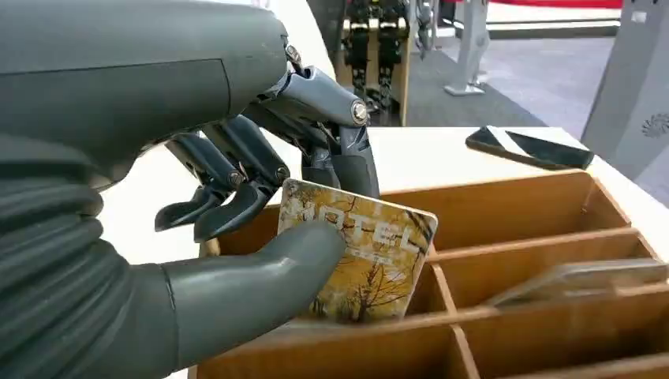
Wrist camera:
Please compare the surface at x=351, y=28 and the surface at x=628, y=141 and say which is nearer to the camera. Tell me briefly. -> The surface at x=628, y=141 is the nearer one.
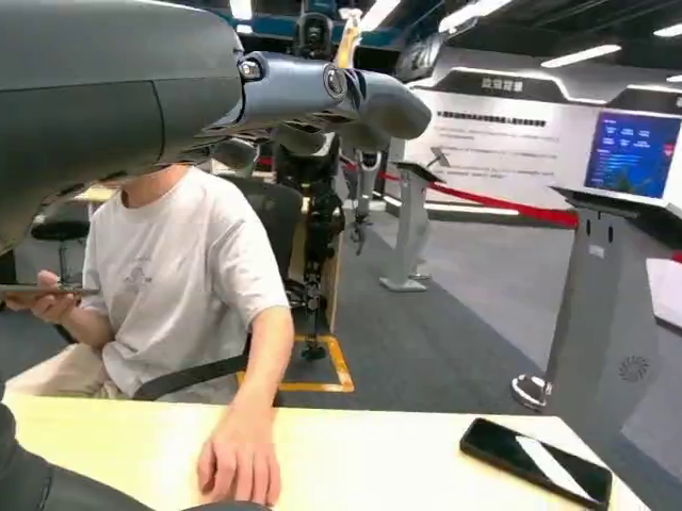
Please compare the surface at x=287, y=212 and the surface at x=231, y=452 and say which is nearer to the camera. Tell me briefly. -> The surface at x=231, y=452 is the nearer one.
